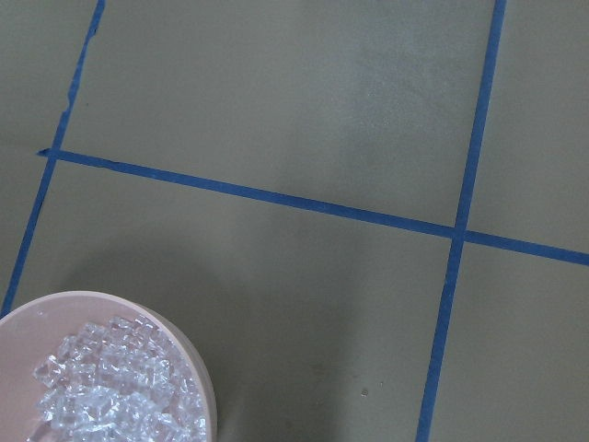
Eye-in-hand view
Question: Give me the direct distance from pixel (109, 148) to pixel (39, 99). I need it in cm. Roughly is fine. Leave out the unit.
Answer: 10

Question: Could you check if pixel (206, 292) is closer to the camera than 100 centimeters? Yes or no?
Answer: yes

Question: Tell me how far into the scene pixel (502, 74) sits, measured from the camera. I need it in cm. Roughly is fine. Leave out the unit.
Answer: 39

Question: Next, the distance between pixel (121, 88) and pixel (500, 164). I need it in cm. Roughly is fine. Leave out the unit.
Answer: 38

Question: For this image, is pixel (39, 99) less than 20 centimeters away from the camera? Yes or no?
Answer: no

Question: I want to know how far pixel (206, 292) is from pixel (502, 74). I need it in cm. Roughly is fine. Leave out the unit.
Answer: 34

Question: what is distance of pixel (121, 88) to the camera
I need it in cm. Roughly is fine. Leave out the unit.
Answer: 44

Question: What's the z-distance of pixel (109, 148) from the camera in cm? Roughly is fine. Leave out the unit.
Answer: 43

